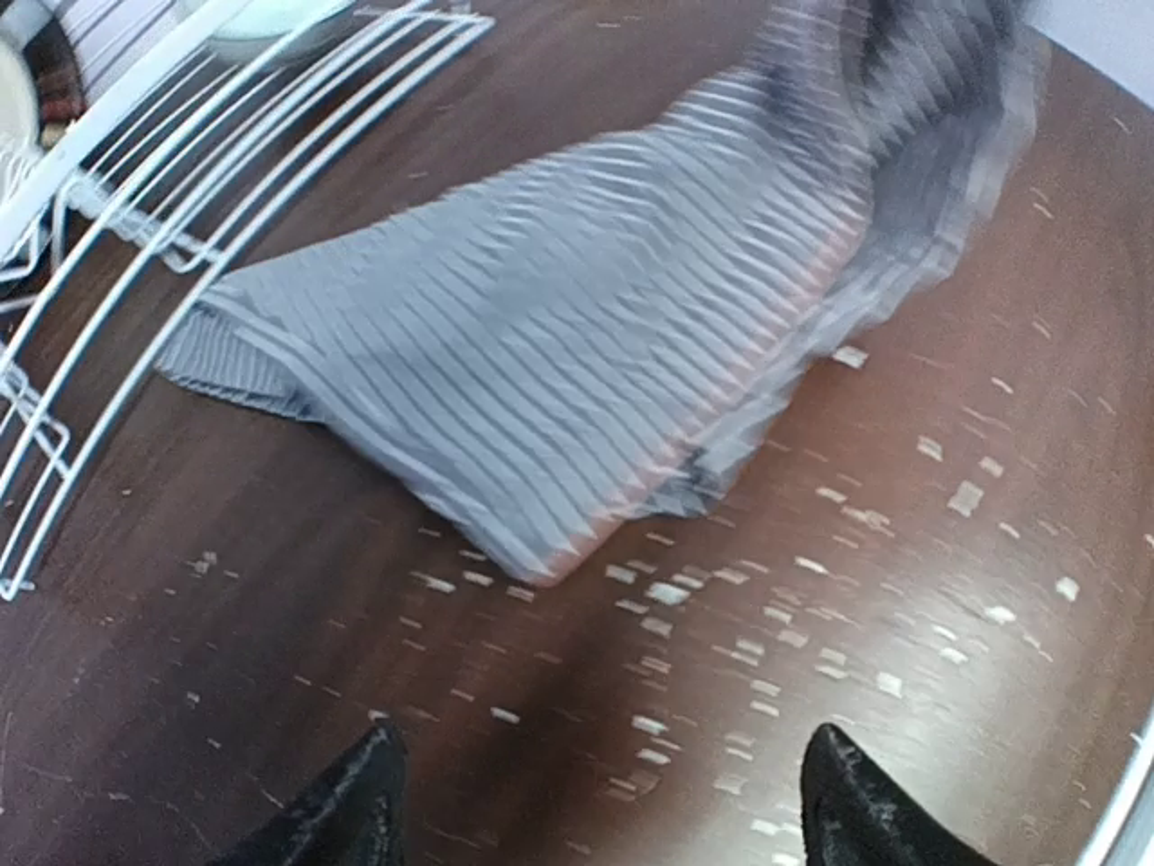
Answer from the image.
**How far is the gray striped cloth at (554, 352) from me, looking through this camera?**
18.0cm

